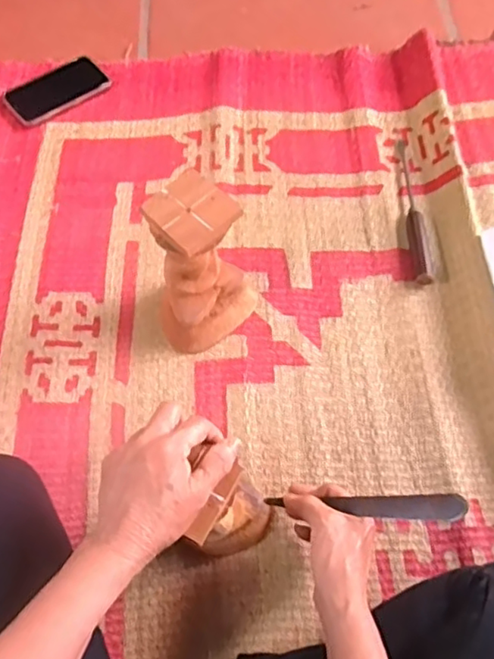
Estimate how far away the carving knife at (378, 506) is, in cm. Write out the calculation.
Opposite edges: (266, 504), (469, 505)
Physical size parallel to the image plane ≈ 18.5 cm
Size in the image = √((469 − 266)² + (505 − 504)²) = 203 px
Focal length ≈ 600 px
Distance from the camera = focal length × physical size ÷ size in the image = 600 × 18.5 ÷ 203 = 54.7 cm
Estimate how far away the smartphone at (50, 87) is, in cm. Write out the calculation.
Opposite edges: (10, 114), (100, 69)
Physical size parallel to the image plane ≈ 15.1 cm
Size in the image = √((100 − 10)² + (114 − 69)²) = 101 px
Distance from the camera = focal length × physical size ÷ size in the image = 600 × 15.1 ÷ 101 = 89.7 cm
